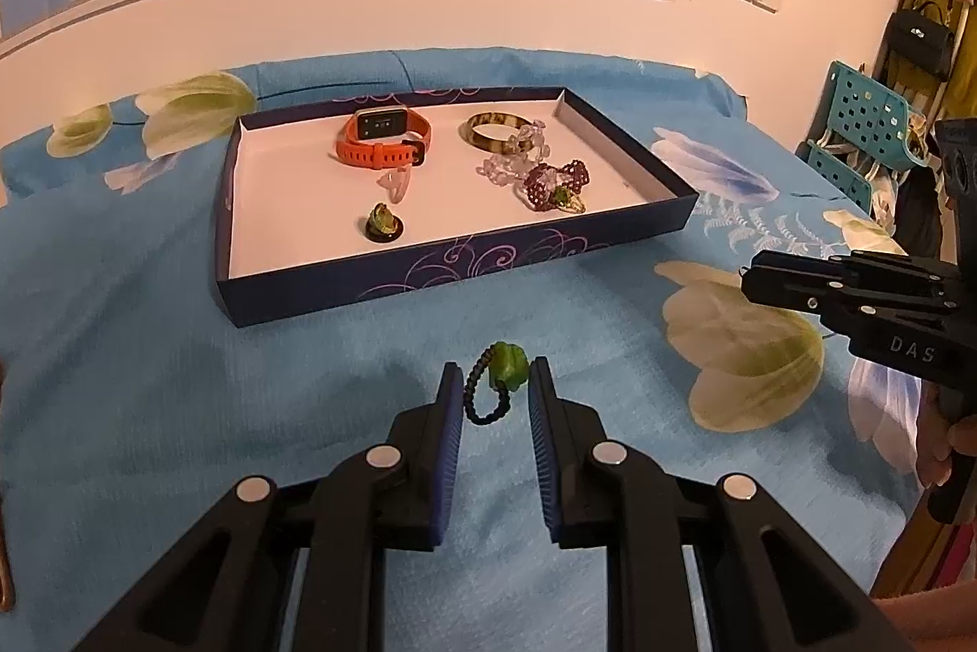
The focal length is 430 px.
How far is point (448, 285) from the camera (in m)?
0.224
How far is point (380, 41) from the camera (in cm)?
37.7
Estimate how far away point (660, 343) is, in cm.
21.3
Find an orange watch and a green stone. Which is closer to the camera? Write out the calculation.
Orange watch: at (355, 150), depth ≈ 28.4 cm
Green stone: at (507, 359), depth ≈ 12.5 cm
Compare the depths: 12.5 < 28.4
Answer: green stone
